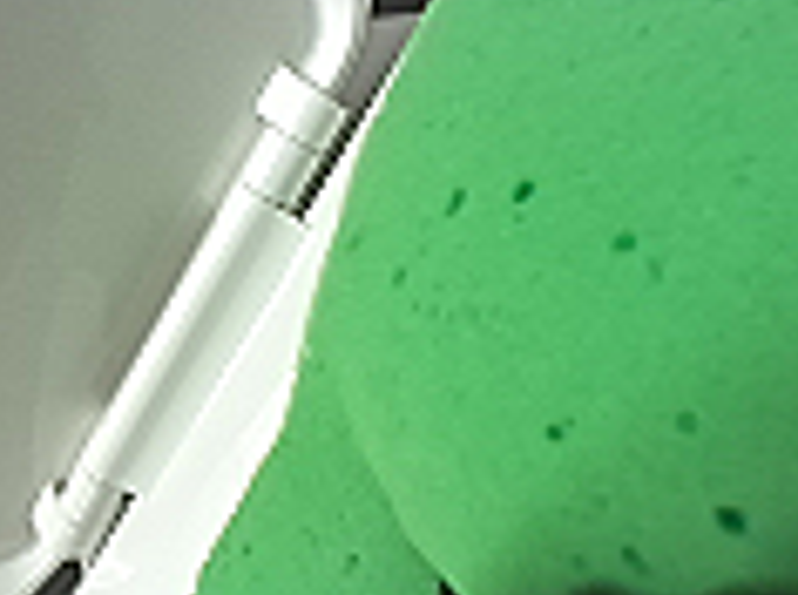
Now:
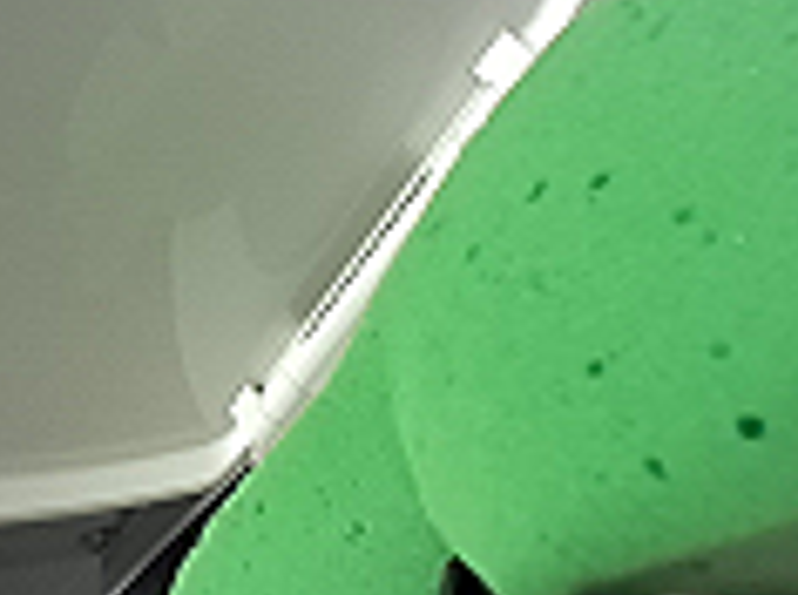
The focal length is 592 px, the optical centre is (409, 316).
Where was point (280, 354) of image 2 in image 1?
[84, 446]
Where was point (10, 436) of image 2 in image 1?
out of view
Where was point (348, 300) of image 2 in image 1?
[150, 375]
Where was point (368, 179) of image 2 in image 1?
[161, 235]
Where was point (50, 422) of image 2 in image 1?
out of view
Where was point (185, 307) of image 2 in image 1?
out of view
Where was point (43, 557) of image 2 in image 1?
out of view
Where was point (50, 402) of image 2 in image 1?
out of view
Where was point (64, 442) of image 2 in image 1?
out of view
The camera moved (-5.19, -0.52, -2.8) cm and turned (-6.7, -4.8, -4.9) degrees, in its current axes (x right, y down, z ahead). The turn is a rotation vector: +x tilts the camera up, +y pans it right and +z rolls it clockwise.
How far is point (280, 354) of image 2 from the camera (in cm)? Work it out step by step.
Match in image 1: (84, 446)
Lens distortion: small
Corrected for the turn = (84, 446) rotated by (6.7, 4.8, 4.9) degrees = (144, 347)
Disparity in x = 144 − 280 = -136 px
Pixels from centre = 144 − 409 = -265 px
Depth = (focal length × move right − pixels from centre × move ahead) ÷ disparity = (592 × (-5.19) − (-265) × (-2.8)) ÷ (-136) = (-3072.48 − 742) ÷ (-136) = -3814.48 ÷ (-136) = 28.0 cm
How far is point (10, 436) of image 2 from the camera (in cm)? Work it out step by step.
Match in image 1: out of view, so can't triangulate
Depth by eye ≈ 25.0 cm
